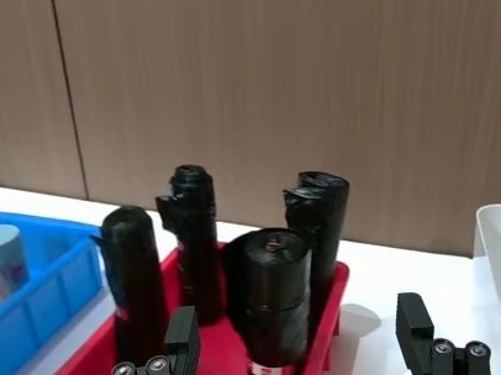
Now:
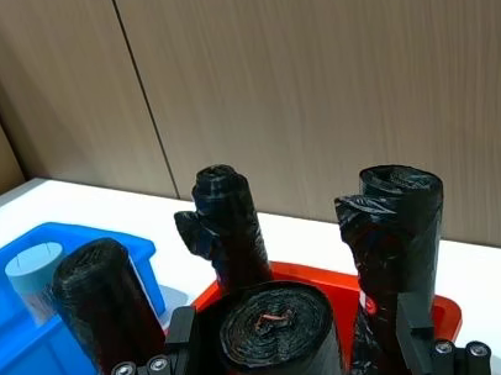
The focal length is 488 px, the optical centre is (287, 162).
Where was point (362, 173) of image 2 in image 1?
[300, 174]
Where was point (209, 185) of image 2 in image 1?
[184, 177]
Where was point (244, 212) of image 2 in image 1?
[209, 198]
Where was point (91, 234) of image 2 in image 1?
[38, 222]
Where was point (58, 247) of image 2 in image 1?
[14, 228]
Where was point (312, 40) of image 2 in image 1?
[239, 78]
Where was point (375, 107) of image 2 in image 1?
[281, 134]
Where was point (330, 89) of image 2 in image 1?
[247, 116]
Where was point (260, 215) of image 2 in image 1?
hidden
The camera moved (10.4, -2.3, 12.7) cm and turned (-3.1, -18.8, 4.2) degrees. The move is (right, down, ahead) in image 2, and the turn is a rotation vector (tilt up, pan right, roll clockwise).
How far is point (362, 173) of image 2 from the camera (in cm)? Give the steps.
Same point in image 1: (300, 174)
Lens distortion: small
With the camera's turn undone = (300, 174) rotated by (3.1, 18.8, -4.2) degrees = (468, 140)
Disparity in x = 468 − 362 = 106 px
Pixels from centre = 468 − 287 = 181 px
Depth = (focal length × move right − pixels from centre × move ahead) ÷ disparity = (488 × 10.4 − 181 × 12.7) ÷ 106 = (5075.2 − 2298.7) ÷ 106 = 2776.5 ÷ 106 = 26.2 cm
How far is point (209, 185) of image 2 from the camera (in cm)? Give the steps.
Same point in image 1: (184, 177)
Lens distortion: small
With the camera's turn undone = (184, 177) rotated by (3.1, 18.8, -4.2) degrees = (346, 152)
Disparity in x = 346 − 209 = 137 px
Pixels from centre = 346 − 287 = 59 px
Depth = (focal length × move right − pixels from centre × move ahead) ÷ disparity = (488 × 10.4 − 59 × 12.7) ÷ 137 = (5075.2 − 749.3) ÷ 137 = 4325.9 ÷ 137 = 31.6 cm
